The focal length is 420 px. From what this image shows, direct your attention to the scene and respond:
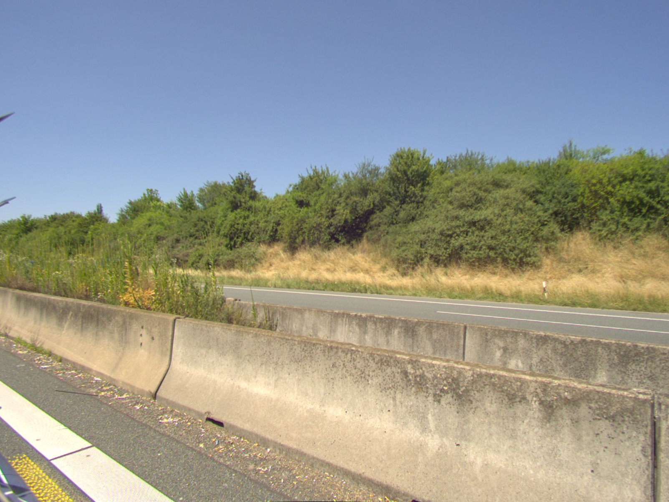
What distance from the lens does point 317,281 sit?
88.0ft

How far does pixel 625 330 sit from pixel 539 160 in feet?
66.2

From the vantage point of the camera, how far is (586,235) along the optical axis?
23.9 metres

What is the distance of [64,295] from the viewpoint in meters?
7.00

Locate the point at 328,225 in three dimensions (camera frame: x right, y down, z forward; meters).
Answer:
(-0.54, -2.05, 35.01)

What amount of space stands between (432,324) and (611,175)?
1913cm

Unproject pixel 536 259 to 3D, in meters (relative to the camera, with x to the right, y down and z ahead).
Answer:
(10.90, 0.46, 22.94)

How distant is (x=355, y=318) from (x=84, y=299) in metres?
6.76

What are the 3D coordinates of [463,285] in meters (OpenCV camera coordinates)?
(6.41, 1.70, 21.00)

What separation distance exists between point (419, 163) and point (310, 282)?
505 inches

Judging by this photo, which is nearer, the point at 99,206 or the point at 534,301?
the point at 534,301

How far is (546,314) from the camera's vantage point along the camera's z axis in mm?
14307

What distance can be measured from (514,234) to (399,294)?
761 centimetres

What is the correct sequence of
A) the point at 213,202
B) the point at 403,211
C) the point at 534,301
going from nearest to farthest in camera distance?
1. the point at 534,301
2. the point at 403,211
3. the point at 213,202

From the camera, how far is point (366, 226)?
33886 millimetres

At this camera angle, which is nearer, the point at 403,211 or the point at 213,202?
the point at 403,211

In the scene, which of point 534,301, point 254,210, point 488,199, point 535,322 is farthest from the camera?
point 254,210

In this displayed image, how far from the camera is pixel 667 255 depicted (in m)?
20.5

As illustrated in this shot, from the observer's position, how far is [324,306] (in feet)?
51.6

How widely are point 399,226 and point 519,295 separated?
13194 millimetres

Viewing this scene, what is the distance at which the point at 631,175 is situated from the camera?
23.1 meters

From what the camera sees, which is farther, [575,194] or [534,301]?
[575,194]

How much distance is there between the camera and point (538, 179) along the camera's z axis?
26240 mm
